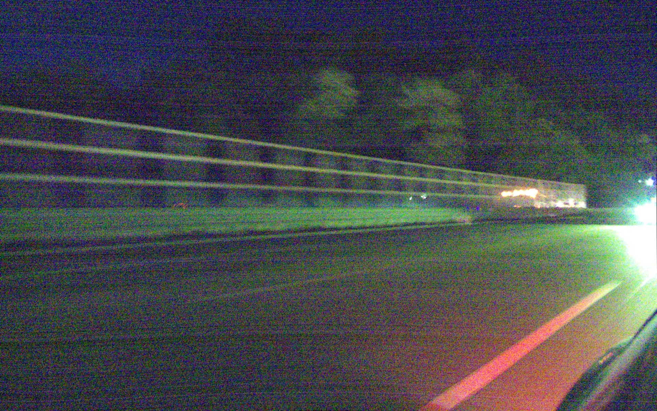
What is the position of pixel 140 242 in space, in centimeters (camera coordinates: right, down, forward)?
(-625, 133, 1154)

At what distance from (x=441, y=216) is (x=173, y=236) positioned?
1737cm

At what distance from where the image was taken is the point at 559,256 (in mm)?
9580

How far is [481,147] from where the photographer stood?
4672 centimetres

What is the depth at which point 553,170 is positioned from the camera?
47.2m

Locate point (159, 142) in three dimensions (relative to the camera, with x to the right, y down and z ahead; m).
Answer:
(-11.46, -3.92, 23.71)

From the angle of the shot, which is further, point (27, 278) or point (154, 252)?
point (154, 252)

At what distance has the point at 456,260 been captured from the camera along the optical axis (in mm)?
8833

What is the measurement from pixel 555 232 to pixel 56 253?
20855 mm

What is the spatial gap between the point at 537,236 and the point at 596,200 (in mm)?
53058

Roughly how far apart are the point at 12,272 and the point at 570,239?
1802 centimetres

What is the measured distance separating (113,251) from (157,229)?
81.1 inches

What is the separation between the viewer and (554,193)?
44295 millimetres

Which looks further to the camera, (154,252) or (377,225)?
(377,225)

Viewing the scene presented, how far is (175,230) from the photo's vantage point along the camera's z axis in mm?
13070

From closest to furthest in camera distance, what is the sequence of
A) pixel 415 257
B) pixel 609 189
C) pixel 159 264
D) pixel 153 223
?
pixel 159 264 → pixel 415 257 → pixel 153 223 → pixel 609 189

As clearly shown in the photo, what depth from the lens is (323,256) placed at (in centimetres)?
930

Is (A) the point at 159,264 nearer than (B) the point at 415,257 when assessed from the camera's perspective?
Yes

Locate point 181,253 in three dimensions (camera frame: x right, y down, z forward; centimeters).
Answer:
(-402, 142, 955)

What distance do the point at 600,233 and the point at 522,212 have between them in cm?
1524

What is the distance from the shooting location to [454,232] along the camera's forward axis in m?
17.5

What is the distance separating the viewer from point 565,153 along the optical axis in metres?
50.9

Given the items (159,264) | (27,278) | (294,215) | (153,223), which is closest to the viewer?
(27,278)
